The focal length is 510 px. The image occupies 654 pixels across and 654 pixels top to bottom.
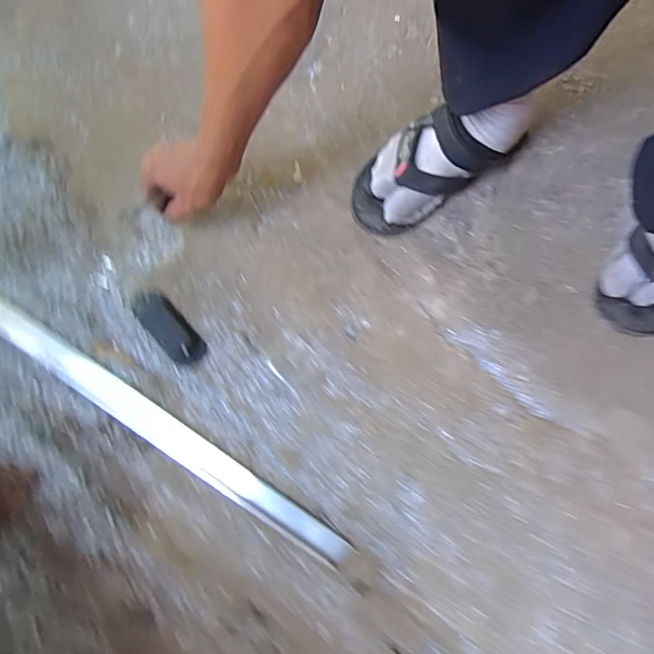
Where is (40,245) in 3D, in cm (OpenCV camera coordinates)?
(-35.2, -9.9, 64.7)

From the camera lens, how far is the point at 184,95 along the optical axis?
0.749 meters

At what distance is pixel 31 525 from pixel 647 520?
639mm

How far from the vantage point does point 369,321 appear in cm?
61.9

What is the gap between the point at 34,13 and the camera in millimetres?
791

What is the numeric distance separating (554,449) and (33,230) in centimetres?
67.6

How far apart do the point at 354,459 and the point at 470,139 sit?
405mm

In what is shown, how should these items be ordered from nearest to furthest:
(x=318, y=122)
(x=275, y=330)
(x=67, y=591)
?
(x=67, y=591) < (x=275, y=330) < (x=318, y=122)

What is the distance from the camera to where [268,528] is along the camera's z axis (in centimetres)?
52.6

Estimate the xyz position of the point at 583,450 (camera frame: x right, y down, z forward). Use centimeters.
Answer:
(28.7, 13.8, 55.9)

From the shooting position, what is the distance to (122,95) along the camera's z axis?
750 millimetres

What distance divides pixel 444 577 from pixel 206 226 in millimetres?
500

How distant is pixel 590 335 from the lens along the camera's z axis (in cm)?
60.7

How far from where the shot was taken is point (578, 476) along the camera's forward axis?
0.546 m

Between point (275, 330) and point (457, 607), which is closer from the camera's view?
point (457, 607)

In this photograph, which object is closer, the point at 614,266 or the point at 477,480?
the point at 477,480

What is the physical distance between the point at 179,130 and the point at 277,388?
1.347 ft

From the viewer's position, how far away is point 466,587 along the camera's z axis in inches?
20.06

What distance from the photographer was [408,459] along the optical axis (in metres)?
0.555

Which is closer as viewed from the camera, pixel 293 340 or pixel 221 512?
pixel 221 512

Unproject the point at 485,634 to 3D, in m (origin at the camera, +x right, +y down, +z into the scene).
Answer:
(0.157, 0.304, 0.492)

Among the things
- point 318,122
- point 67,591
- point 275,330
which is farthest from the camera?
point 318,122

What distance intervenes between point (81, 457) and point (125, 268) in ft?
0.762
